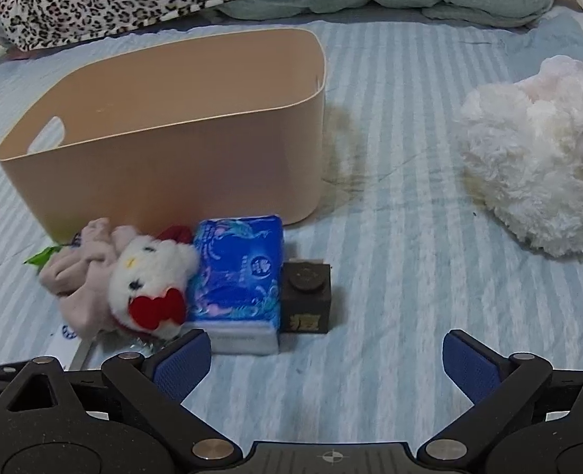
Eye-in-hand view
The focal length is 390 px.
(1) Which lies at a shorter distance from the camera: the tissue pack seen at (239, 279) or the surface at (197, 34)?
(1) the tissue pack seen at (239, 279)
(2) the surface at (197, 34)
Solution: 1
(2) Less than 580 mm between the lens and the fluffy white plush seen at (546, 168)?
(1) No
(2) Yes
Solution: 2
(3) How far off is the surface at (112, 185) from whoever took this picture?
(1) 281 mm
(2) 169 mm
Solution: 1
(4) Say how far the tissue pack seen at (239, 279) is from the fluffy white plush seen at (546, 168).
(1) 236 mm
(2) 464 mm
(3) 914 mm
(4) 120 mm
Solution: 1
